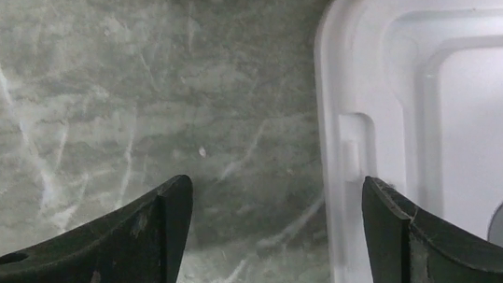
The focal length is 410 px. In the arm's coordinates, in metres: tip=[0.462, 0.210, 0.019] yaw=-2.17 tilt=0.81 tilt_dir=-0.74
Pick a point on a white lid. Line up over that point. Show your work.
White lid: pixel (500, 71)
Going straight down, the gripper lands at: (273, 182)
Offset right in the picture: about 0.086 m
Offset up in the picture: about 0.044 m
Picture right, in the arm's axes = (cos(yaw), sin(yaw)) = (cos(-2.17), sin(-2.17)) = (-0.564, -0.826)
Picture up, in the arm's axes = (-sin(yaw), cos(yaw)) = (0.826, -0.564)
Move = offset right * picture right + offset up * picture up = 0.086 * (-0.564, -0.826) + 0.044 * (0.826, -0.564) = (-0.012, -0.096) m
Goal = tip + move = (0.462, 0.210) + (-0.012, -0.096) = (0.450, 0.114) m
Length of the move = sqrt((-0.012)^2 + (-0.096)^2) = 0.097 m
Already lined up (within 0.02 m)? 0.097 >= 0.02, so no
